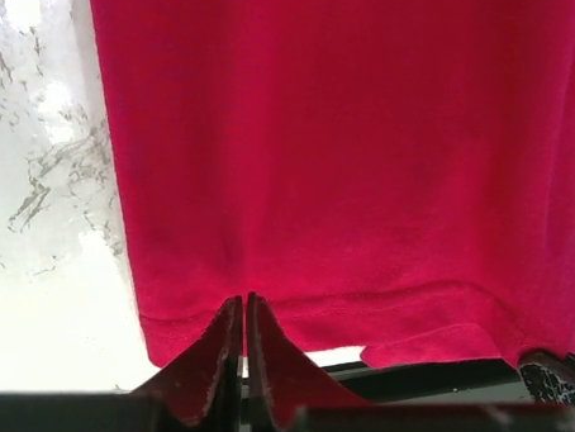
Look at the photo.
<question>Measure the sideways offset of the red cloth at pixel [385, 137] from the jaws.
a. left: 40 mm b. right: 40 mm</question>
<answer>b. right: 40 mm</answer>
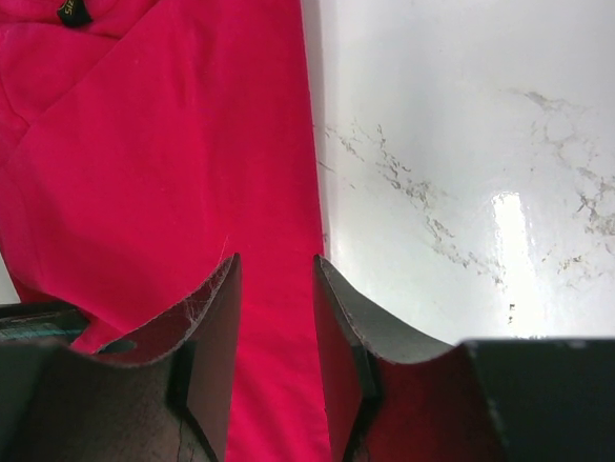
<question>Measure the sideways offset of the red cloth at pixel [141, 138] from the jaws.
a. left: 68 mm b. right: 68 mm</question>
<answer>a. left: 68 mm</answer>
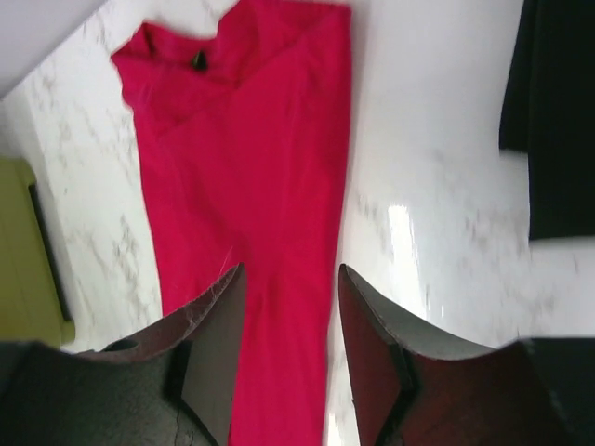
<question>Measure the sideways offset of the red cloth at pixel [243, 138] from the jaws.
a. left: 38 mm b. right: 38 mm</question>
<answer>a. left: 38 mm</answer>
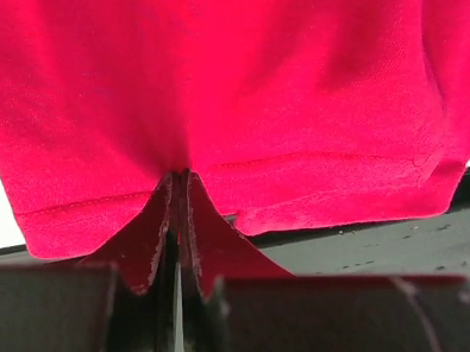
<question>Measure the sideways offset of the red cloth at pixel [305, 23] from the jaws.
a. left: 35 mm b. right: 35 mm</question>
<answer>b. right: 35 mm</answer>
